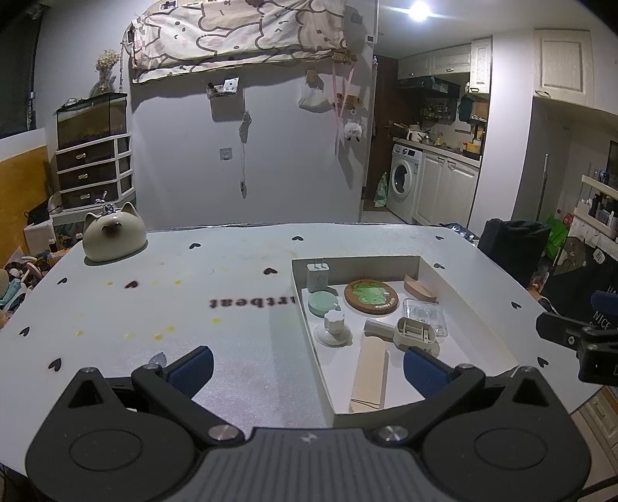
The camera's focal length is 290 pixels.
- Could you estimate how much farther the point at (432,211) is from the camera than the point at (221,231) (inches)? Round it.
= 68
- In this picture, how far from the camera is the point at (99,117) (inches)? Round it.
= 32
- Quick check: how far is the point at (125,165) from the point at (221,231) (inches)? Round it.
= 30
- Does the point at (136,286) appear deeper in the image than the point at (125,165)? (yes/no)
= no
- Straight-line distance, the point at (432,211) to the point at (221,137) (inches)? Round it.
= 81
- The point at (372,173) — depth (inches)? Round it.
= 130
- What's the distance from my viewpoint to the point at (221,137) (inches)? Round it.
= 45
